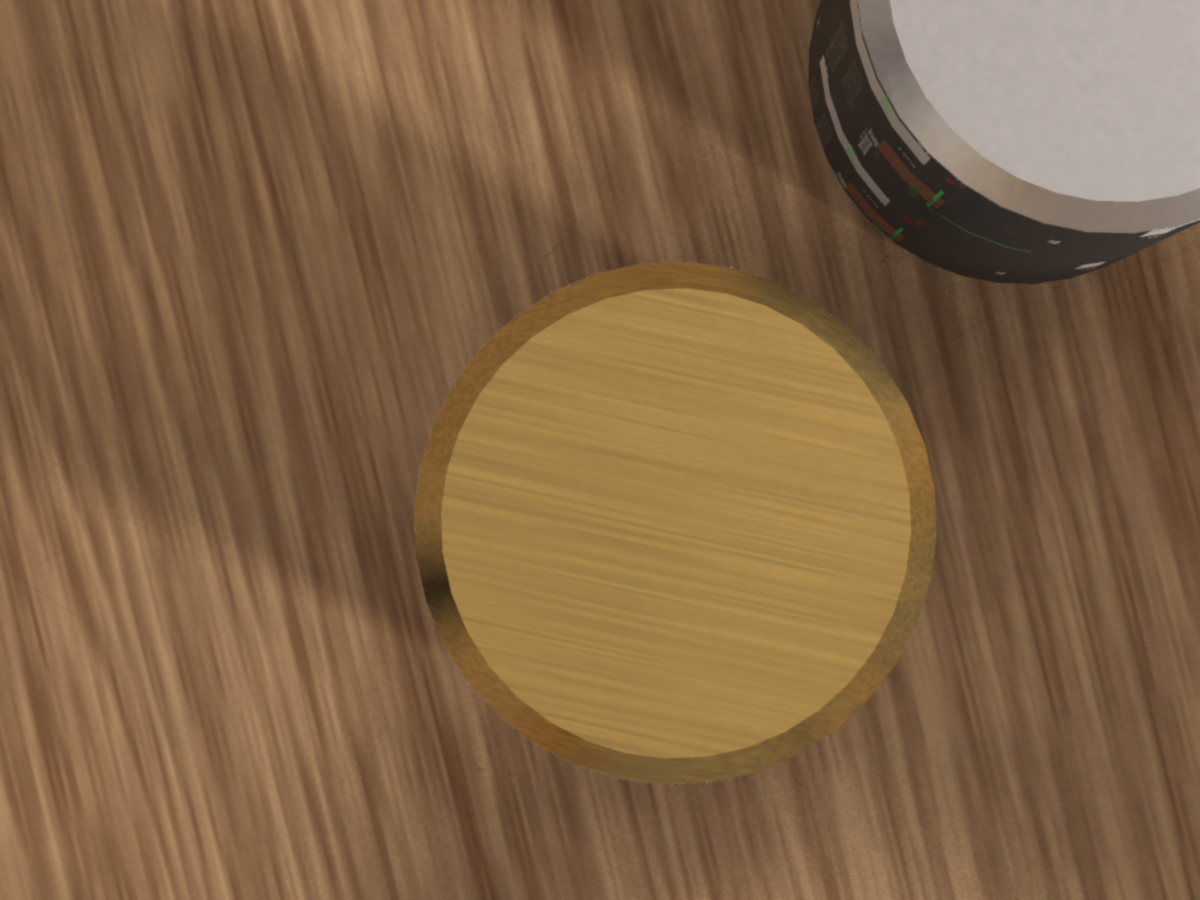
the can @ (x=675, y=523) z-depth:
435 millimetres
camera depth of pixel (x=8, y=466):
545 millimetres
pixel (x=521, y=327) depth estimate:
437 millimetres
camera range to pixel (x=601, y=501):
435 millimetres
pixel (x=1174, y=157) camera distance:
435 millimetres
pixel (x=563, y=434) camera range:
435 millimetres
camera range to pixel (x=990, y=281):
540 millimetres
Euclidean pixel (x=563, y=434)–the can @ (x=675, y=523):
20 millimetres
